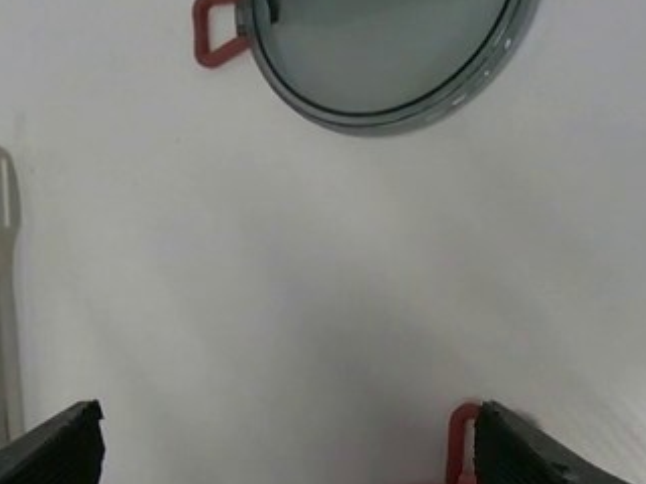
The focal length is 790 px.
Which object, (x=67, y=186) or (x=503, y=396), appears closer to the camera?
(x=503, y=396)

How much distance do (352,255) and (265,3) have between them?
12.1 centimetres

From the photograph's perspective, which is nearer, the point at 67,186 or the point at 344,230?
the point at 344,230

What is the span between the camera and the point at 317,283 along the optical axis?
0.381 metres

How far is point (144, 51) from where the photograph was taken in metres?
0.445

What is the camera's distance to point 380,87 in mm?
356

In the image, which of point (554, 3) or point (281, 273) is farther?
point (281, 273)

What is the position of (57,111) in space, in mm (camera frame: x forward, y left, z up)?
(477, 159, 78)

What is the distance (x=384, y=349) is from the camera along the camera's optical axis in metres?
0.361

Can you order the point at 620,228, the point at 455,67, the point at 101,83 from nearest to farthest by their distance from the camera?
the point at 620,228 < the point at 455,67 < the point at 101,83

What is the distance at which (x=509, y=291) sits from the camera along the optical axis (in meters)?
0.335

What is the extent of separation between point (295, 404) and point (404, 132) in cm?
13.9

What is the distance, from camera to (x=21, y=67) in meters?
0.496

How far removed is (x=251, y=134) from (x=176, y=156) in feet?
0.161

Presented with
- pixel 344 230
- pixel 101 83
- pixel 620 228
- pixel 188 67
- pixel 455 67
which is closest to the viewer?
pixel 620 228

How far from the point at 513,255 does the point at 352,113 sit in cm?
9.6

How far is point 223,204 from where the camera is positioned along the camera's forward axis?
1.348 feet

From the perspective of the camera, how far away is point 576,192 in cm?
32.4

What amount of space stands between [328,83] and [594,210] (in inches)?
5.19

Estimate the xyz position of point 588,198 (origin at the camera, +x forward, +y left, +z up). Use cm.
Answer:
(32.2, -10.6, 1.7)

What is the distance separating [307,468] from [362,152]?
15.3 centimetres

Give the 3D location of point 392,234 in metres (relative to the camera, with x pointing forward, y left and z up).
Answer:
(0.363, -0.032, 0.003)

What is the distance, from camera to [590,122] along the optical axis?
32.4 centimetres
